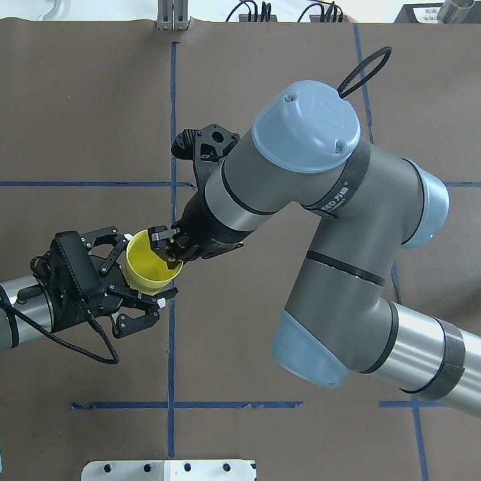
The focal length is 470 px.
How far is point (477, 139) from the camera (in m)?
0.937
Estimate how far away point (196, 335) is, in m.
0.796
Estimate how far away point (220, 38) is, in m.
1.027
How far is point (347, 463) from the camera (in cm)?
72.8
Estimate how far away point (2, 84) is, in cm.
97.5
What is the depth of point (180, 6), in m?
0.976
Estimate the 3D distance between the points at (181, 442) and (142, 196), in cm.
43.6
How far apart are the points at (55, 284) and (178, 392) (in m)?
0.345
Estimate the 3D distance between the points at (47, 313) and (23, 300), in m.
0.032
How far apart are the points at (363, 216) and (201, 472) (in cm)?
49.2
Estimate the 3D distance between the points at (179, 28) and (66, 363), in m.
0.732
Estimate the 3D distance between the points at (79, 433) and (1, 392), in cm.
14.6
